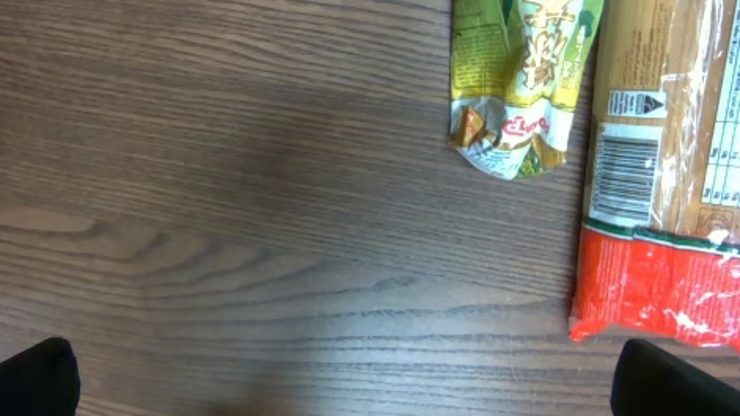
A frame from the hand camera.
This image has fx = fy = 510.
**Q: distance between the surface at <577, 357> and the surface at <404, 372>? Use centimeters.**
The distance of the surface at <577, 357> from the surface at <404, 372> is about 9.4 cm.

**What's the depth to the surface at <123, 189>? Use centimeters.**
The distance between the lens and the surface at <123, 189> is 28.1 cm.

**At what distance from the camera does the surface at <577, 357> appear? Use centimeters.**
The distance between the lens and the surface at <577, 357> is 28.6 cm.

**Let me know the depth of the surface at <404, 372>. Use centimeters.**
In camera coordinates, the surface at <404, 372> has a depth of 29.8 cm.

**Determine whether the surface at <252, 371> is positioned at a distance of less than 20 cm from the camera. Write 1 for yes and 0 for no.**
0

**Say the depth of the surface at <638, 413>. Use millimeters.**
The distance between the lens and the surface at <638, 413> is 86 mm.

